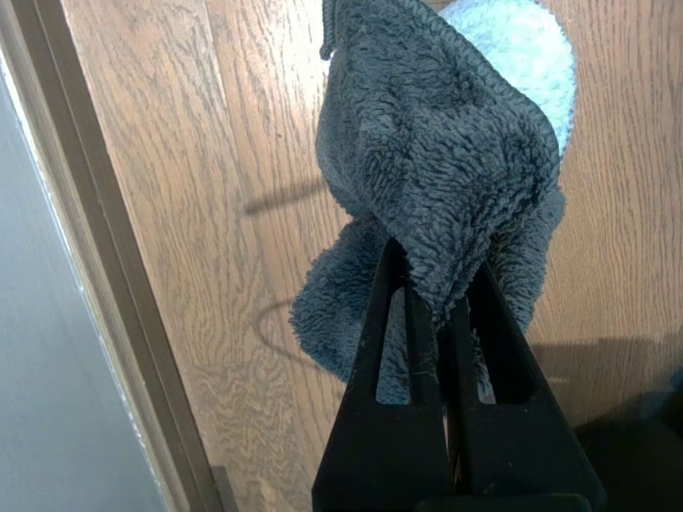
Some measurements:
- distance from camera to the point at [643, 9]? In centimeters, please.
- 39.2cm
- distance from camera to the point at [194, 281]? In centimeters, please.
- 53.4cm
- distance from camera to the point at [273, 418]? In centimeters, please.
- 59.6cm
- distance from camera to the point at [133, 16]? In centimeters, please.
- 44.2cm
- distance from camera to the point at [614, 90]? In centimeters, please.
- 42.2cm
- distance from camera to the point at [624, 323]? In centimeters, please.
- 50.4cm
